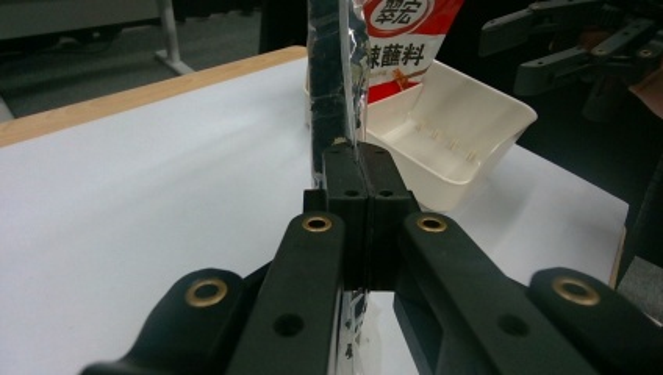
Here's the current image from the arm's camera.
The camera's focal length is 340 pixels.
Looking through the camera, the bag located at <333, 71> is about 0.123 metres away.
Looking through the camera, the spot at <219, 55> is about 1.952 metres away.
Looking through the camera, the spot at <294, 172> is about 0.366 metres away.
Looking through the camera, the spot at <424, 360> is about 0.073 metres away.
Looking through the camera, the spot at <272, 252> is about 0.290 metres away.
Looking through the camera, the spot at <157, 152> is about 0.354 metres away.
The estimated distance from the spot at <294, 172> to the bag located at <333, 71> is 0.248 metres.
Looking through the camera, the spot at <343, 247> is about 0.071 metres away.
